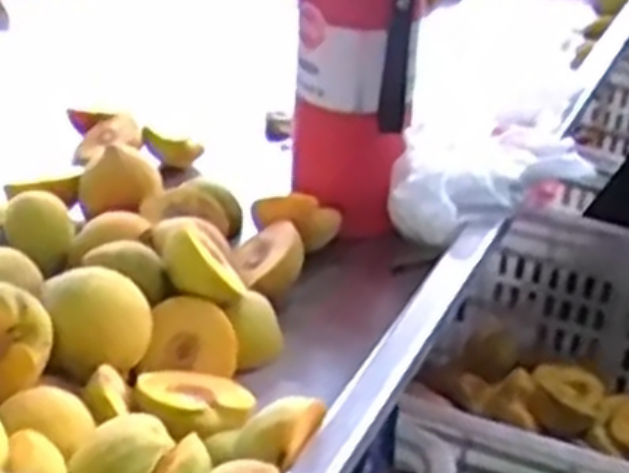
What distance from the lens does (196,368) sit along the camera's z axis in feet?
2.074

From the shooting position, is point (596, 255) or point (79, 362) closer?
point (79, 362)

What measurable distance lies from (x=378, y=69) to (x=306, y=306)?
6.53 inches

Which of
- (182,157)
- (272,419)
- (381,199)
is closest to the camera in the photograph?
(272,419)

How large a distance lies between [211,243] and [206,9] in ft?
2.116

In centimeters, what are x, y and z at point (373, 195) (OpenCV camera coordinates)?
(4.1, -2.9, 76.1)

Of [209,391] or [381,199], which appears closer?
[209,391]

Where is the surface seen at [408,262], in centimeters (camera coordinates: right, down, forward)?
(6.5, 1.8, 75.6)

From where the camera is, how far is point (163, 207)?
0.746 meters

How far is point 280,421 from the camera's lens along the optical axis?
52.6cm

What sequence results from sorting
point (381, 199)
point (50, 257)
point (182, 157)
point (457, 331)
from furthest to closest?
1. point (457, 331)
2. point (182, 157)
3. point (381, 199)
4. point (50, 257)

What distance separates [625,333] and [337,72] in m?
0.549

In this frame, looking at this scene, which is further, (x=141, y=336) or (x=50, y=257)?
(x=50, y=257)

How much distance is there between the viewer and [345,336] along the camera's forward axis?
73.1 centimetres

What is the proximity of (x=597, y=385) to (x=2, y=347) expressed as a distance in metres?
0.678

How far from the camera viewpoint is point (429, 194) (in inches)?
28.15

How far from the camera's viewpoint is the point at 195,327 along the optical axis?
0.629m

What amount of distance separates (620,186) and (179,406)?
2.616ft

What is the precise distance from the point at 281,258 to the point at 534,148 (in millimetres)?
201

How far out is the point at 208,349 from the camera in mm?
632

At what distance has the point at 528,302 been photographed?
1162 mm

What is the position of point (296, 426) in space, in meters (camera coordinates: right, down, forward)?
(-0.009, 0.090, 0.527)

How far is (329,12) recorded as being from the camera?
2.318 ft
